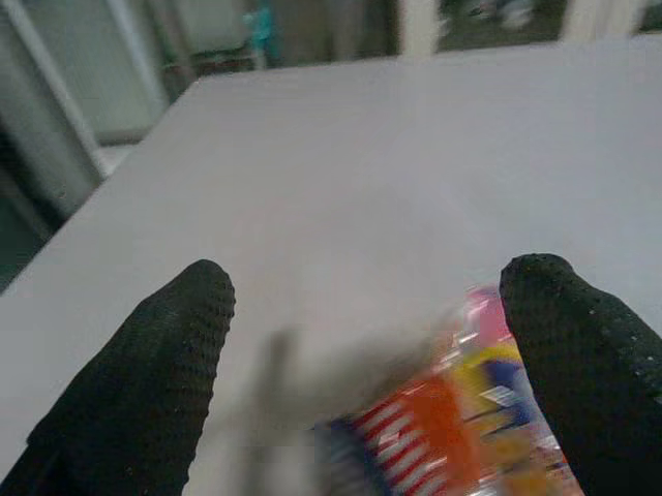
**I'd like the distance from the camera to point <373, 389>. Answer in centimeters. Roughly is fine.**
17 cm

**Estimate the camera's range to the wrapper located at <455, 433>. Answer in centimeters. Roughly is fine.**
13 cm

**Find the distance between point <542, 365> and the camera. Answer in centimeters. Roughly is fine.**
8 cm

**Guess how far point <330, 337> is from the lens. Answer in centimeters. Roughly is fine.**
20 cm

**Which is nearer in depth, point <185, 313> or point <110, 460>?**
point <110, 460>

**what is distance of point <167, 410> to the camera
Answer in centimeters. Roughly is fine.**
7 cm

